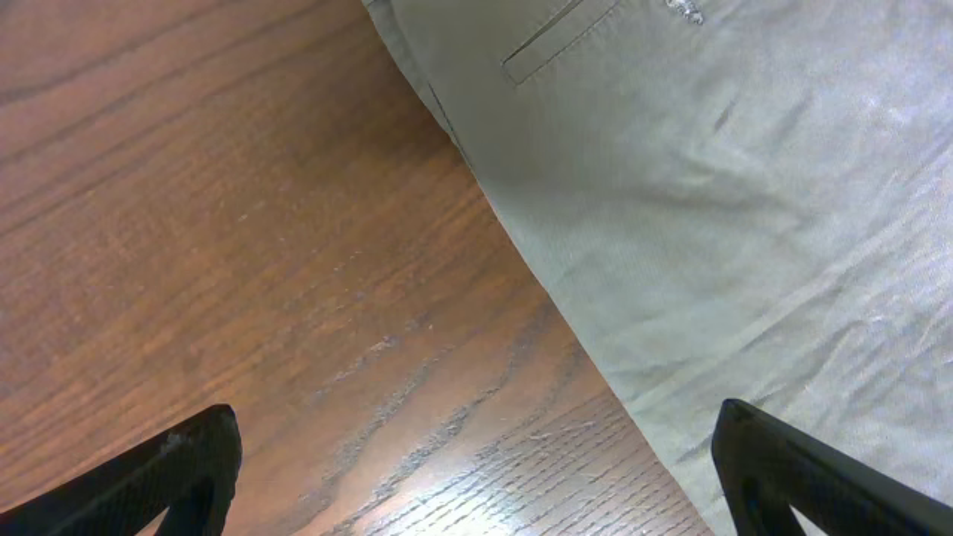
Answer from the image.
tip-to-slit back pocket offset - Right 4 cm, then up 8 cm, then forward 14 cm.
